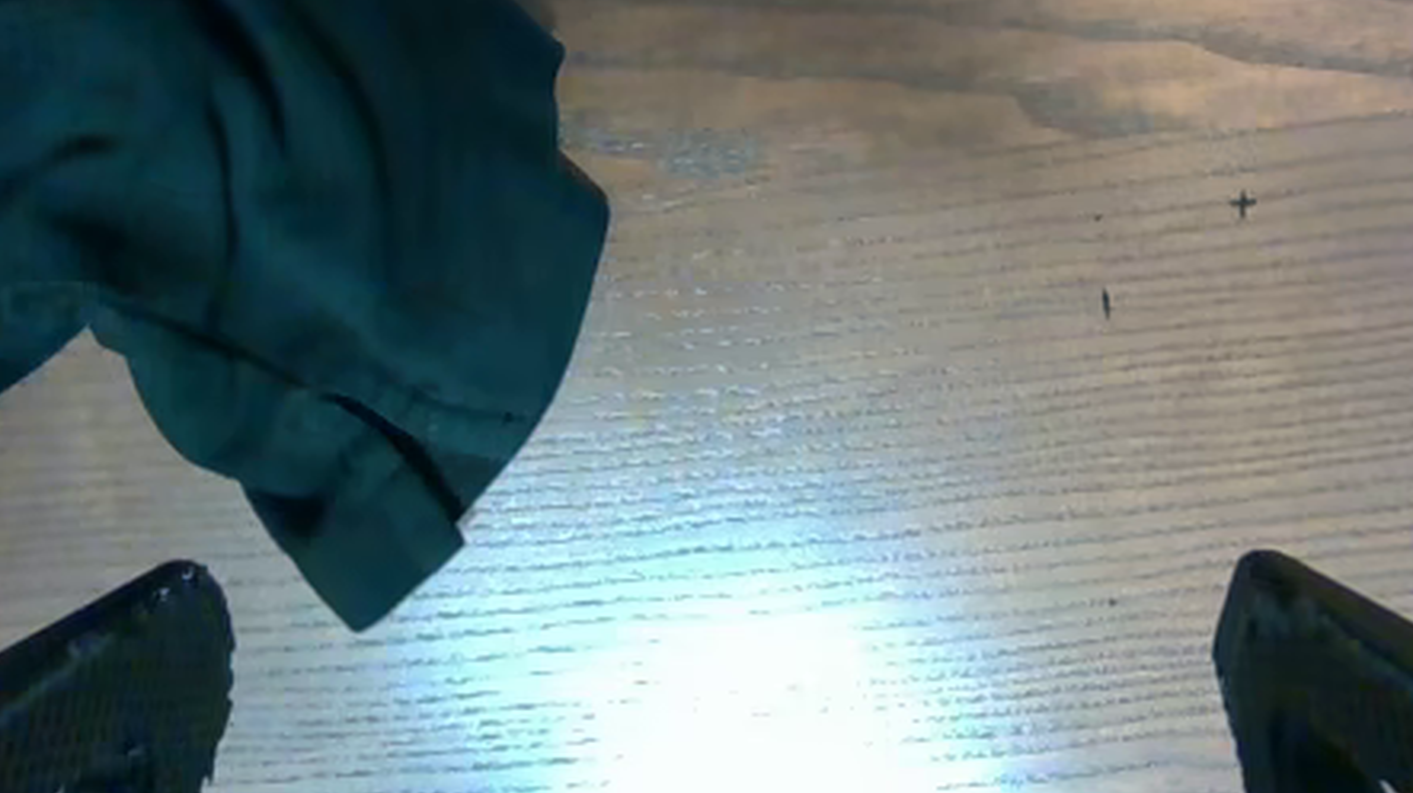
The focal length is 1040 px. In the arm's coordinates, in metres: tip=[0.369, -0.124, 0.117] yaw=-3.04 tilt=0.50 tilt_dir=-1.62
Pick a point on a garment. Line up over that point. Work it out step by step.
Garment: pixel (113, 84)
Where the gripper would land: (648, 424)
Gap right in the picture ≈ -0.097 m
Gap up in the picture ≈ 0.065 m
Picture right, in the arm's axes = (cos(yaw), sin(yaw)) = (cos(-3.04), sin(-3.04)) = (-0.995, -0.101)
Picture up, in the arm's axes = (-sin(yaw), cos(yaw)) = (0.101, -0.995)
Move = gap right × picture right + gap up × picture up = -0.097 × (-0.995, -0.101) + 0.065 × (0.101, -0.995) = (0.103, -0.055) m
New position = tip + move = (0.369, -0.124) + (0.103, -0.055) = (0.472, -0.179) m
Length of the move = √(0.103² + (-0.055)²) = 0.117 m
Lined up to begin with (within 0.02 m)? 0.117 ≥ 0.02, so no
